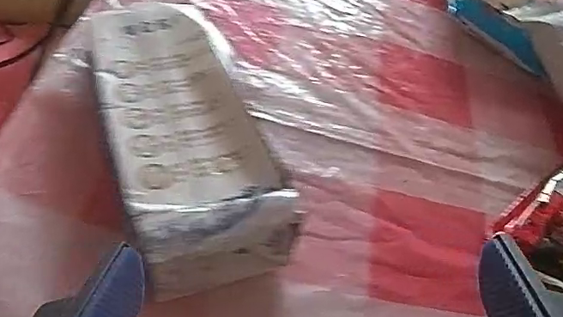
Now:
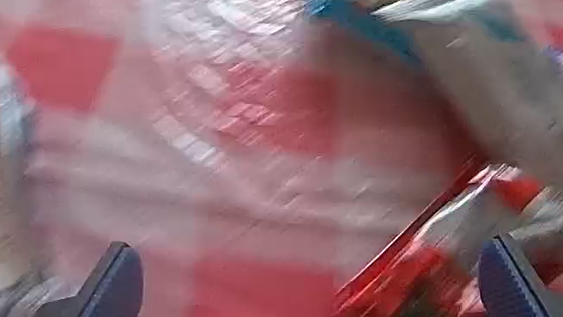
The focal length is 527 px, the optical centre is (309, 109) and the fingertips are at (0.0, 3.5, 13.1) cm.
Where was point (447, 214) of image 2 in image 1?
out of view
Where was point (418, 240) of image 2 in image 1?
[546, 192]
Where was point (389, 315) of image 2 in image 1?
[531, 246]
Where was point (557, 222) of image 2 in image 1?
out of view
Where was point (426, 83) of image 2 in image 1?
[537, 77]
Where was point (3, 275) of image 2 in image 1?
[235, 183]
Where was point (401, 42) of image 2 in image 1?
[524, 40]
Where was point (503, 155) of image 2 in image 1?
out of view
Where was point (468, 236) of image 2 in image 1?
out of view
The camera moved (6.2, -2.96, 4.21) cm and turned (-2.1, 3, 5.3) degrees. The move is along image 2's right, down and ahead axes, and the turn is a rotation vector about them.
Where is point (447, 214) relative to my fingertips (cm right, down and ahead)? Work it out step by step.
Same point in image 1: out of view, so can't triangulate
Depth by eye ~ 20.3 cm
Right of the camera ~ 5.5 cm
Down from the camera ~ 4.2 cm
Offset = (right, down, depth) - fingertips = (5.5, 4.2, 20.3) - (0.0, 3.5, 13.1) = (5.5, 0.7, 7.2) cm
If I closed now, would that point be between the fingertips? no
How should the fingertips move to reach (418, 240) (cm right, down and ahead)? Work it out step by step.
Same point in image 1: (546, 192)
Lens distortion: too large to triangulate
Depth by eye ~ 19.4 cm
Right of the camera ~ 4.1 cm
Down from the camera ~ 5.0 cm
Offset = (right, down, depth) - fingertips = (4.1, 5.0, 19.4) - (0.0, 3.5, 13.1) = (4.1, 1.5, 6.3) cm
If I closed now, would that point be between the fingertips? no
